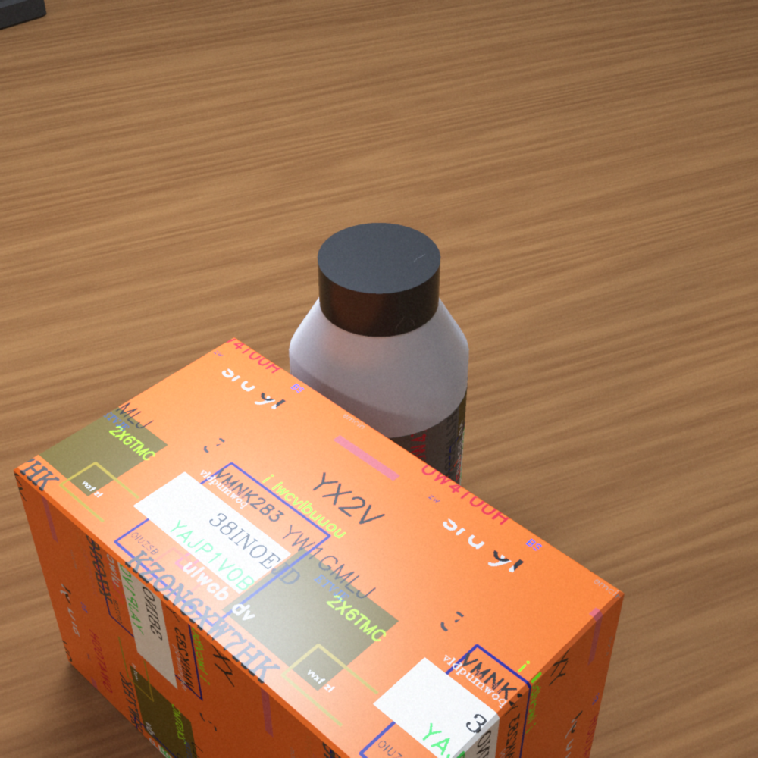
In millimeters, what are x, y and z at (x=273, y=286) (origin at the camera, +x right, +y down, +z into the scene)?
(-39, -35, 436)

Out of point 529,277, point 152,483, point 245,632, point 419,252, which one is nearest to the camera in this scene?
point 245,632

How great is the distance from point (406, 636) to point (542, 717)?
33mm

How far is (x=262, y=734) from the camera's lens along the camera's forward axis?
0.757 feet

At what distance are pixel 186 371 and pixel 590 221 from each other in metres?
0.233

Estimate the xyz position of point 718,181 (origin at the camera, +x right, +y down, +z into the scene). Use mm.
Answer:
(143, -83, 492)

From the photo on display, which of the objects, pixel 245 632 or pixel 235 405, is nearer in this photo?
pixel 245 632

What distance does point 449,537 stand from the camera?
24.6cm

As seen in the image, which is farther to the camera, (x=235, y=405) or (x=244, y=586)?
(x=235, y=405)

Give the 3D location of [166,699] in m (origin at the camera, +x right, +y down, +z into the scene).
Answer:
(-0.048, 0.072, 0.264)

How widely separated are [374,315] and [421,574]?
6.8cm

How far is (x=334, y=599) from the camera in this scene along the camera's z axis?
0.233 m

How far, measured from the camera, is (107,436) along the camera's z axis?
0.883 feet

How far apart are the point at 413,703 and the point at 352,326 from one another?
0.099 metres

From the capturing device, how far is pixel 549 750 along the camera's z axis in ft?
0.813

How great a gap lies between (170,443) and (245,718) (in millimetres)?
66

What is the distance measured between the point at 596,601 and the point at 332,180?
296mm

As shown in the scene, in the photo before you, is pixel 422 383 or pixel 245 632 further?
pixel 422 383

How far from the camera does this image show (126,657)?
0.270 m

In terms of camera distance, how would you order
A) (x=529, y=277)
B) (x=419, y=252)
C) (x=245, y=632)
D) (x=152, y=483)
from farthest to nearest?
(x=529, y=277), (x=419, y=252), (x=152, y=483), (x=245, y=632)

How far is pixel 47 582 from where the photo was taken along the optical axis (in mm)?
287

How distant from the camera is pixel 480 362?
0.403 metres

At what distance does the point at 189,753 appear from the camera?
27.2cm
